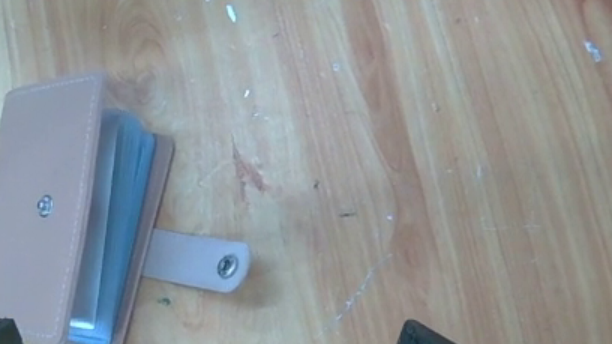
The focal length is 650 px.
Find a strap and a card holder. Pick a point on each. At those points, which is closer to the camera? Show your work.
Strap: at (198, 262), depth ≈ 27.1 cm
Card holder: at (71, 245), depth ≈ 23.9 cm
Comparison: 23.9 < 27.1
Closer to the camera: card holder
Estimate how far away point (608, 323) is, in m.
0.25
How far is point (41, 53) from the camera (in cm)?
30.7
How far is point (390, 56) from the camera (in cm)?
27.6
